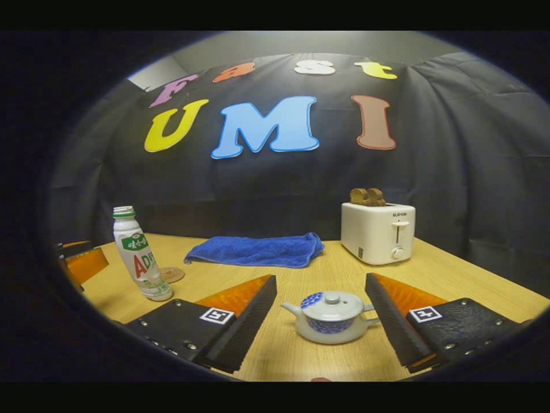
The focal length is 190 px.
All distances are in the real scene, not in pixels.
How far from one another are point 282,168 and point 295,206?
0.499ft

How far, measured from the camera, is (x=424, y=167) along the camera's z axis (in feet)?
1.575

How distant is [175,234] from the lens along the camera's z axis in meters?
0.666

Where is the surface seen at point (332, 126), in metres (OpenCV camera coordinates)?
(0.185, -0.319, 0.556)

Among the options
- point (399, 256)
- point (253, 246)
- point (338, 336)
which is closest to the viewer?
point (338, 336)

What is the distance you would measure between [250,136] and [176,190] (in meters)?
0.377

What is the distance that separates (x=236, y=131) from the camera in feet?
2.041

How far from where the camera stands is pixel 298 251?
432 millimetres

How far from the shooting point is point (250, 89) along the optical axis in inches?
24.96

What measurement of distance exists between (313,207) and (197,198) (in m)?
0.438

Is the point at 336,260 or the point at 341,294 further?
the point at 336,260

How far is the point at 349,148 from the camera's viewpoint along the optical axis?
0.549 m

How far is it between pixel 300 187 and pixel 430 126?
1.933 feet

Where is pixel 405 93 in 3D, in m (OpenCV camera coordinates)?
(0.534, -0.586, 0.495)

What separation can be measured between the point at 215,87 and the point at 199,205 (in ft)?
2.094

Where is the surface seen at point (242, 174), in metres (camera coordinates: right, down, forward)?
(-0.115, -0.124, 0.619)

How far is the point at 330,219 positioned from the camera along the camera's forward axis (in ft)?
1.921

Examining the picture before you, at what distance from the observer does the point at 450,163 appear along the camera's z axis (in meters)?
0.392

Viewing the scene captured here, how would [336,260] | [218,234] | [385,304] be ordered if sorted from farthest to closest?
[218,234] → [336,260] → [385,304]

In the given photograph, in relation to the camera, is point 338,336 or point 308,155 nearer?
point 338,336

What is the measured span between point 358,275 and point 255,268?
0.229 metres

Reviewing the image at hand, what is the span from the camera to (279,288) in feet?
0.982

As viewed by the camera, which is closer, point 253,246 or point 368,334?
point 368,334
